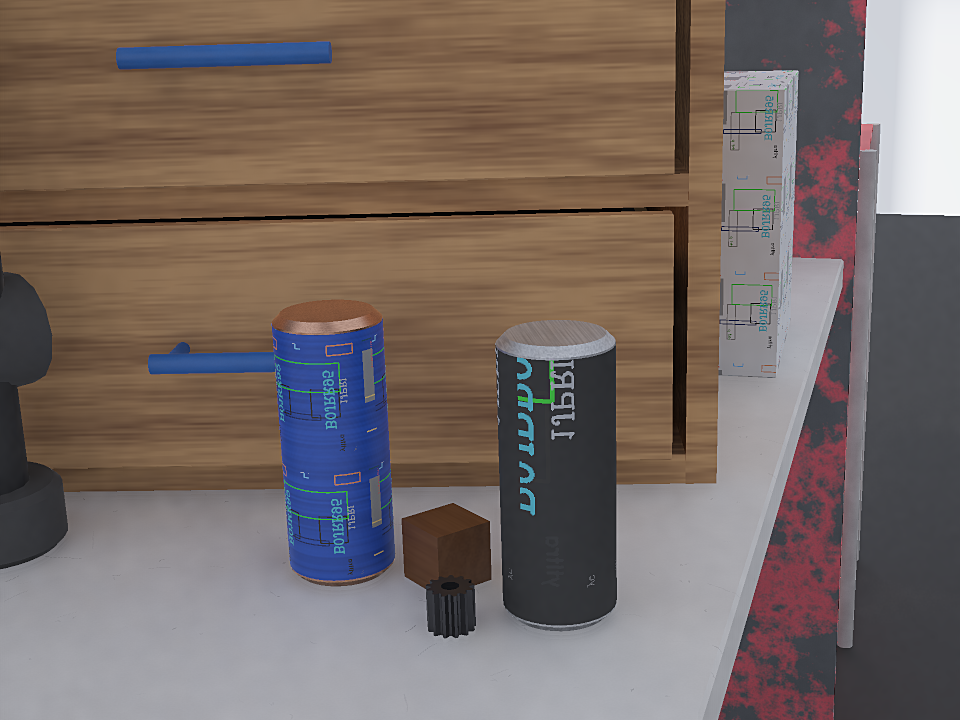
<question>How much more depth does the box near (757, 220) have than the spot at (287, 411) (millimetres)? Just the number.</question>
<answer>299</answer>
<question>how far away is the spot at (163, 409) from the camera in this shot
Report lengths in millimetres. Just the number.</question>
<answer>770</answer>
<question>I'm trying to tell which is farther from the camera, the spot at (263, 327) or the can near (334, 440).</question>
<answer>spot at (263, 327)</answer>
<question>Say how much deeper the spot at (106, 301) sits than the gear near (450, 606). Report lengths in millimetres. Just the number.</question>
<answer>146</answer>
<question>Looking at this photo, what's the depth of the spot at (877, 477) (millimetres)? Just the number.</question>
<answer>2549</answer>
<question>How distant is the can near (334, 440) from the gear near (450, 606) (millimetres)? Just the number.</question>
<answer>97</answer>
